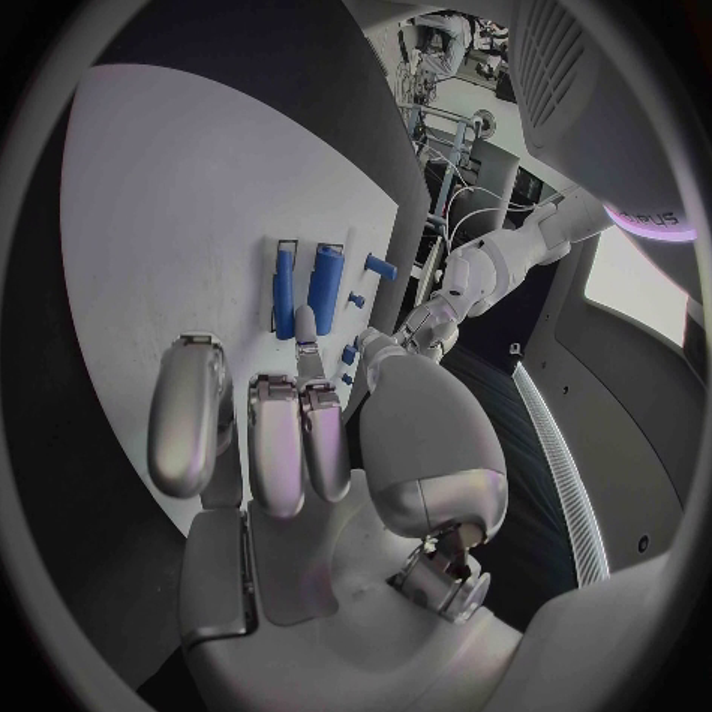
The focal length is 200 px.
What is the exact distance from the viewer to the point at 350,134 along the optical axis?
14.5 centimetres

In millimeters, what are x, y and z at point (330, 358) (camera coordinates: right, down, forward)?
(-36, 3, 282)

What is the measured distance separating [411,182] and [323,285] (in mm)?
332

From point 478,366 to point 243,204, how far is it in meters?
3.058

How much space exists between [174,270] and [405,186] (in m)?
0.381

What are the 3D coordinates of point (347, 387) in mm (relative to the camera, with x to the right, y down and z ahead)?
(-18, 52, 409)

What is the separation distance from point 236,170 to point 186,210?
3.3cm

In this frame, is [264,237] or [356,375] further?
[356,375]

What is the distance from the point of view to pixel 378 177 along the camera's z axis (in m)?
0.224

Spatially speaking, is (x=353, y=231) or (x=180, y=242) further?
(x=353, y=231)

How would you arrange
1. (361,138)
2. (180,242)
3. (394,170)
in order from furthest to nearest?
(394,170)
(361,138)
(180,242)

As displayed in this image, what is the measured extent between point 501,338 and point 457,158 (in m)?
2.696

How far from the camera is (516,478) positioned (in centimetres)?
113.7

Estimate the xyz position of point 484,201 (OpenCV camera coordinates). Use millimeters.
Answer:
(893, -850, 1070)

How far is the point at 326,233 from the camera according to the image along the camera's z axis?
0.566 ft

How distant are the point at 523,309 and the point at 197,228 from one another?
3763mm

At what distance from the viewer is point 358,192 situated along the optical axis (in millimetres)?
196

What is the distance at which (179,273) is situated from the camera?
74 mm

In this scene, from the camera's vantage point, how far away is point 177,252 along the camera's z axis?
7.0 cm

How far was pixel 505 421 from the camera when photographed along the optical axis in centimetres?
169.3

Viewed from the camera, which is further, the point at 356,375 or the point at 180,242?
the point at 356,375

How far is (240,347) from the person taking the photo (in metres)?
0.132

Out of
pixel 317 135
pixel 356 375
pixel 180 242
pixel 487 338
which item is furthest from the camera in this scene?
pixel 487 338
